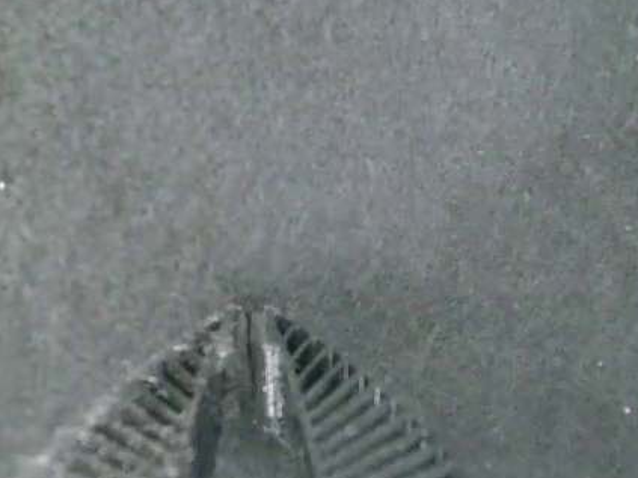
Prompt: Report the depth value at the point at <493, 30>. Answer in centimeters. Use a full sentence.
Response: The point at <493, 30> has a depth from the camera of 12.6 cm.

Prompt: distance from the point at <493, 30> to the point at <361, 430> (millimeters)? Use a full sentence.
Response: The distance of the point at <493, 30> from the point at <361, 430> is about 77 mm.

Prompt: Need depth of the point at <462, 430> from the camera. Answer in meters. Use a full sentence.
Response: The point at <462, 430> is at a depth of 0.132 m.

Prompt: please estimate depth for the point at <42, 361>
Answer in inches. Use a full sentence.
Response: Looking through the camera, the point at <42, 361> is about 4.7 in away.

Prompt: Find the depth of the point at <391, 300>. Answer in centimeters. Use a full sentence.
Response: The point at <391, 300> appears at a camera distance of 12.8 cm.

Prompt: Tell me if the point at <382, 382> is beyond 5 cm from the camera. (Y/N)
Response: Y

